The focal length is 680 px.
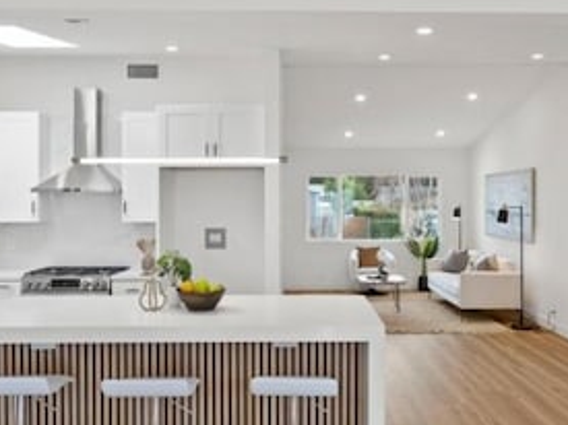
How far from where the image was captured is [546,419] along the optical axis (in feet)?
15.7

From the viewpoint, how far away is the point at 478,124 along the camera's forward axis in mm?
9861

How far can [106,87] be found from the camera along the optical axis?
612cm

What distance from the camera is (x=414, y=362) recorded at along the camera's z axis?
21.4ft

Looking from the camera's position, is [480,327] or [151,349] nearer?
[151,349]

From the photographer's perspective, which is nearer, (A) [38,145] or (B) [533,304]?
(A) [38,145]

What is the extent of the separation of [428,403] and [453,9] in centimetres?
317

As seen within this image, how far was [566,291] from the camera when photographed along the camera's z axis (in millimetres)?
7347

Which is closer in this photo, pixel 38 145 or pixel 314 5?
pixel 314 5

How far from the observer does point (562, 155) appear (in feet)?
24.4

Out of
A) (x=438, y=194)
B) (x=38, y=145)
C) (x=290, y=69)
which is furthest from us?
(x=438, y=194)

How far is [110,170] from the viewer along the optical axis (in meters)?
6.00

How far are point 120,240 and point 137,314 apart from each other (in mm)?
2756

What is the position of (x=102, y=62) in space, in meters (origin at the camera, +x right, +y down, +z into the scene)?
(-1.61, -1.33, 6.12)

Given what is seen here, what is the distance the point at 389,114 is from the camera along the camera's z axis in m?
9.41

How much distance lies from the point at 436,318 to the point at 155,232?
419 centimetres

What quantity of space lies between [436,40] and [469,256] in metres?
4.68

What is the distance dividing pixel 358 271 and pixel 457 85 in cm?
344

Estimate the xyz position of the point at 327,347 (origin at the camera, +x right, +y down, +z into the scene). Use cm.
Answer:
(23, 72, 361)

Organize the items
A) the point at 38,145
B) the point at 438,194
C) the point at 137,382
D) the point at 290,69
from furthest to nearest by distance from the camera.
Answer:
the point at 438,194 > the point at 290,69 > the point at 38,145 > the point at 137,382

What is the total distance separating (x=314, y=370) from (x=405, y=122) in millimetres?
6690

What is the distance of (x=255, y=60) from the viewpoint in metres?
6.07

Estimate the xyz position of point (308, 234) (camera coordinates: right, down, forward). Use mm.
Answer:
(423, 359, 11251)
